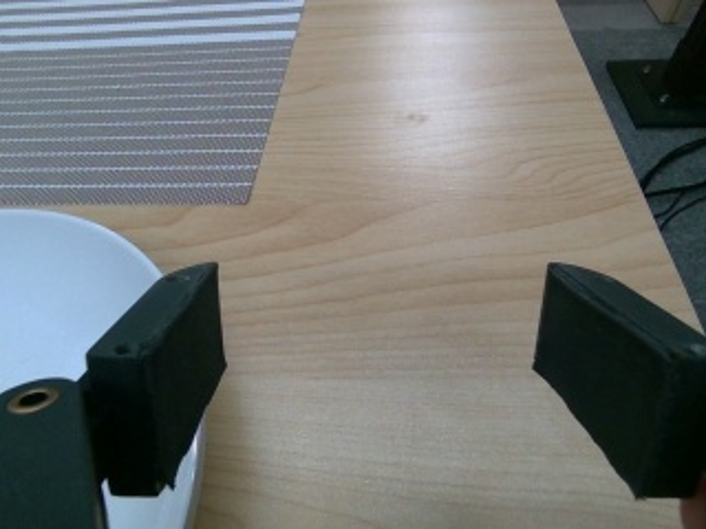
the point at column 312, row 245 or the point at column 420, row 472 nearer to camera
The point at column 420, row 472 is in front.

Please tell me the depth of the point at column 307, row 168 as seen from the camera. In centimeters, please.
The camera is 23.4 cm from the point at column 307, row 168.

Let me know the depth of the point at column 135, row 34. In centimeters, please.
33.3 cm, roughly.

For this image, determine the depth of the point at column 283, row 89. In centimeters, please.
I'd estimate 27.8 cm.

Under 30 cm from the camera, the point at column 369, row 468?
yes

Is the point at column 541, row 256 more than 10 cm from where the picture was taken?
yes

